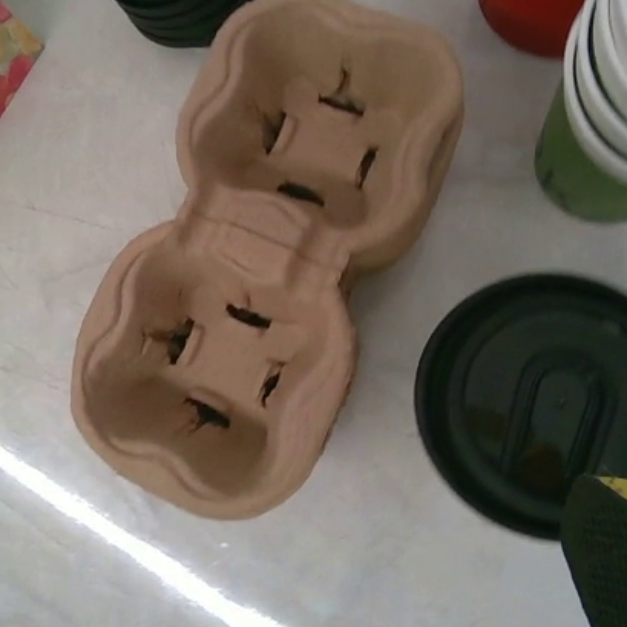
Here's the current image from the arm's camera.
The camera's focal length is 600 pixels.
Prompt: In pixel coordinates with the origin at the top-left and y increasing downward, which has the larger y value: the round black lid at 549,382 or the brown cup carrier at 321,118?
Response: the round black lid

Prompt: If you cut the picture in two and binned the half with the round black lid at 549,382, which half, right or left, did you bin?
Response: right

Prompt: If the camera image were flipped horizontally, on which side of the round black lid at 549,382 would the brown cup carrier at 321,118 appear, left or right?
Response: right

